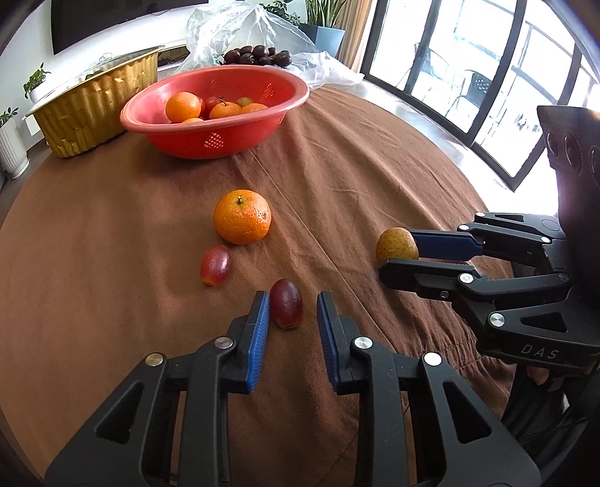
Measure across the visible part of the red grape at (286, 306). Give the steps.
Physical size ≈ 2.8 cm
Endpoints: (285, 278), (287, 329)
Size in the image = √((287 - 285)² + (329 - 278)²) = 51 px
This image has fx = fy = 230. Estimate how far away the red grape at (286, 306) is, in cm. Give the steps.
Distance = focal length · physical size / size in the image = 230 · 2.8 / 51 = 12.6 cm
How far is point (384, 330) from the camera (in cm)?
13.0
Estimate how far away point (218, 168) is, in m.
0.20
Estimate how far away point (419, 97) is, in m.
1.76
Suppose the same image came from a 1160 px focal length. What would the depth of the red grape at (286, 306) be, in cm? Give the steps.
Distance = focal length · physical size / size in the image = 1160 · 2.8 / 51 = 63.7 cm
